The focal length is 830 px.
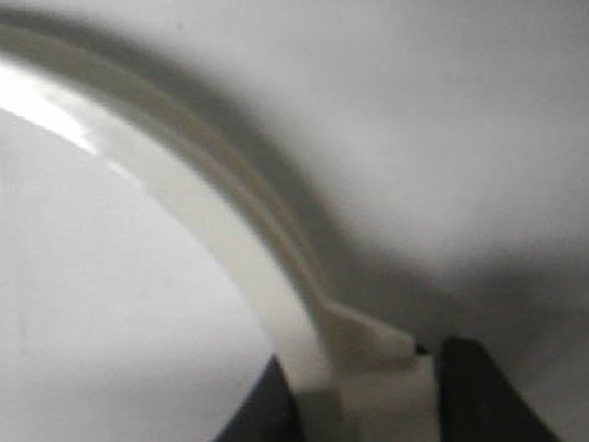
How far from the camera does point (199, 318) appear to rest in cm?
13.2

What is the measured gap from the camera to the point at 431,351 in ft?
0.423

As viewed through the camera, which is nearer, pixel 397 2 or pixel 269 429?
pixel 269 429

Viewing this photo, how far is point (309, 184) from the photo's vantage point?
12.4 centimetres

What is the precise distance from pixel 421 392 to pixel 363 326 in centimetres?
1.5

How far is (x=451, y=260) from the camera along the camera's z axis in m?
0.125

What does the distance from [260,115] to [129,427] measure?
0.056m

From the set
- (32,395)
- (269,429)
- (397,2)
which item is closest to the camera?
(269,429)

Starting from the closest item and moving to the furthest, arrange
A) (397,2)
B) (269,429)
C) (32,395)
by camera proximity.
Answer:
(269,429) → (397,2) → (32,395)

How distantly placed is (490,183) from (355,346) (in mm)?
32

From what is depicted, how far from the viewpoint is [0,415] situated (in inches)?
5.57

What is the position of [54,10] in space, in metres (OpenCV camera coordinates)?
(-0.034, -0.030, 0.122)

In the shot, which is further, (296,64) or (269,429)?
(296,64)

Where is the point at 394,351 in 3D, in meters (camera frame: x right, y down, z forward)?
(0.013, 0.017, 0.111)

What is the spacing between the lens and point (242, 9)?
0.118 meters

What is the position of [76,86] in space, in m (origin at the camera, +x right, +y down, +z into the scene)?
(-0.025, -0.016, 0.100)

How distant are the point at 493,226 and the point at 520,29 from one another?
29 mm

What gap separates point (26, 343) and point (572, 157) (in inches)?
3.52

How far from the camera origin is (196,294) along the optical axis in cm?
13.1

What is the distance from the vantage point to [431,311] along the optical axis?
127 mm

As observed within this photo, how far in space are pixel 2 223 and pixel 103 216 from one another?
1.6 cm

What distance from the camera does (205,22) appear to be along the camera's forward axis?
0.392 ft
